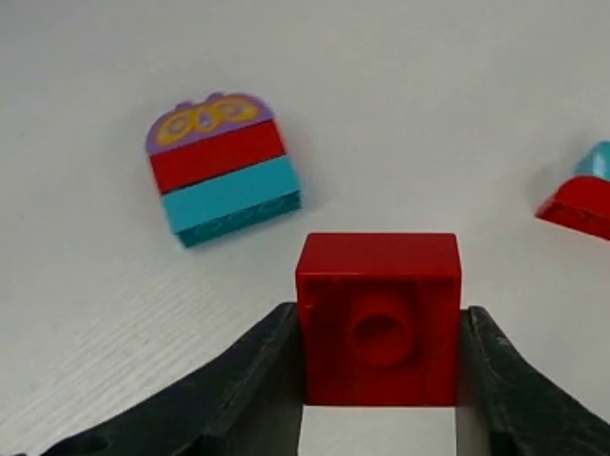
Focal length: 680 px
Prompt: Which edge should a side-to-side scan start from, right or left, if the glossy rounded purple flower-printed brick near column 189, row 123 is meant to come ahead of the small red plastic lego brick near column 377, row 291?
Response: left

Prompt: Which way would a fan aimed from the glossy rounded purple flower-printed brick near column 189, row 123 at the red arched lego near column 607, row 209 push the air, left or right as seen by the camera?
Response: right

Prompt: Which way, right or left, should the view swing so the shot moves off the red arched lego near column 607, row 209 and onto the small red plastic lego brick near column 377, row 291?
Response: left

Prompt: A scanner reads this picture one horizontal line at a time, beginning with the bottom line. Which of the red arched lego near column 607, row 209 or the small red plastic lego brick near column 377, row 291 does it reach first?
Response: the small red plastic lego brick

